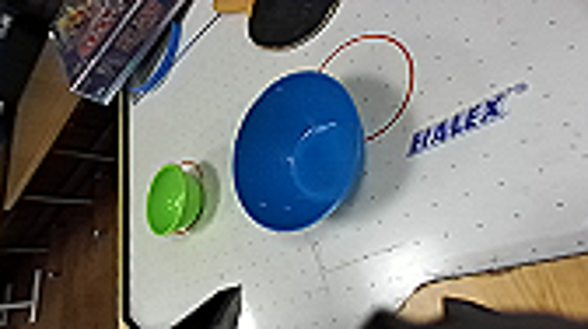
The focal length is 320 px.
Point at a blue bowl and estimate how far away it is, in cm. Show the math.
Position in the image: (295, 152)
Edges: (236, 150), (362, 150)
Apparent size = 362 − 236 = 126 px
Actual size ≈ 13.9 cm
Distance from the camera = focal length × actual size ÷ apparent size = 320 × 13.9 ÷ 126 = 35.3 cm
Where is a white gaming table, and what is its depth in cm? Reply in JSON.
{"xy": [495, 197], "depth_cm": 23.9}
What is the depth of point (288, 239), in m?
0.365
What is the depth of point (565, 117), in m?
0.219
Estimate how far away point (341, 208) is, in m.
0.327
